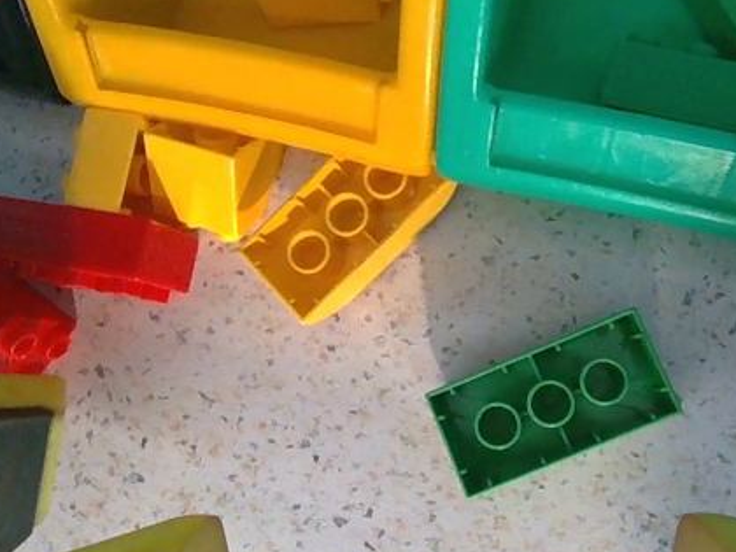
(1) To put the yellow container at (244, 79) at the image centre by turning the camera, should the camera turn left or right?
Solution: left
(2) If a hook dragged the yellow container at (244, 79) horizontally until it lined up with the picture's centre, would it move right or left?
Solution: right
